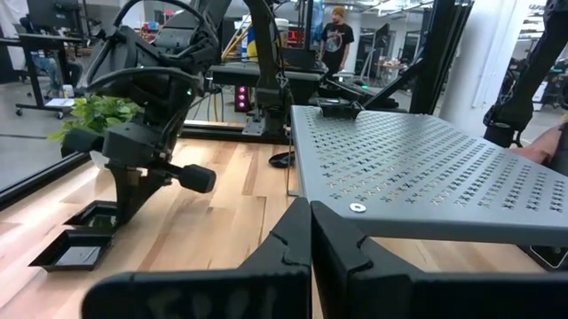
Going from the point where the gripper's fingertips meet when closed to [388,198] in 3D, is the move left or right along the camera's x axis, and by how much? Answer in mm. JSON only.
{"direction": "right", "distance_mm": 58}

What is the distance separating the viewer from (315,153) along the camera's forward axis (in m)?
0.264

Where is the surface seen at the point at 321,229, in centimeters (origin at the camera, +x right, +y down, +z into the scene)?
(1.0, 1.9, 8.1)

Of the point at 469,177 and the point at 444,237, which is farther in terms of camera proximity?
the point at 469,177

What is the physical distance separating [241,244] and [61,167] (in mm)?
419

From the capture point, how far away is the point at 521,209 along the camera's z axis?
18.6cm

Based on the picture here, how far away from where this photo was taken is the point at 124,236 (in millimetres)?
417

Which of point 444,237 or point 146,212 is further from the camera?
point 146,212

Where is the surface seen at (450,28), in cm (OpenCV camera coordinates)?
(39.9, -32.7, 69.4)

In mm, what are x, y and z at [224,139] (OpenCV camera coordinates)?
(-174, -64, 803)

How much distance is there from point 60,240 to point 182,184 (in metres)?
0.182

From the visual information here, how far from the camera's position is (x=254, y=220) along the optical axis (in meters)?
0.460

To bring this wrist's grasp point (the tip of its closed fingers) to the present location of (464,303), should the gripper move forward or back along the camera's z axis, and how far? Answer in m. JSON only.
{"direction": "back", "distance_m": 0.073}

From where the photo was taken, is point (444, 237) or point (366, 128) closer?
point (444, 237)

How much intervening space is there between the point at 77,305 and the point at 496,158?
18.78 inches

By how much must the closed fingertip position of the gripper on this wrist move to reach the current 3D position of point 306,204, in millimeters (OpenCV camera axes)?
(-3, -5, -9)

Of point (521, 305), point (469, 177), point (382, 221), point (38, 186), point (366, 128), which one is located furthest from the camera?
point (38, 186)

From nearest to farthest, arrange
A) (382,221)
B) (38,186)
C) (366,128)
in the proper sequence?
(382,221) < (366,128) < (38,186)

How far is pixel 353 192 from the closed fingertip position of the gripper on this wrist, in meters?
0.091

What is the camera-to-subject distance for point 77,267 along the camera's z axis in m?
0.358

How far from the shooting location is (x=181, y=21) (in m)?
0.404

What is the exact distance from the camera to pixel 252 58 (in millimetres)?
1333

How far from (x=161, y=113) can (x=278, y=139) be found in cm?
43.4

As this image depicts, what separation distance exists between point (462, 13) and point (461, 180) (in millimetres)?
654

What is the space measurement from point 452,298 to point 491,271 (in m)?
0.436

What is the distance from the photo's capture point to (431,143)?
32.2cm

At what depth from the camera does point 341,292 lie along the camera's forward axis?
6.6 cm
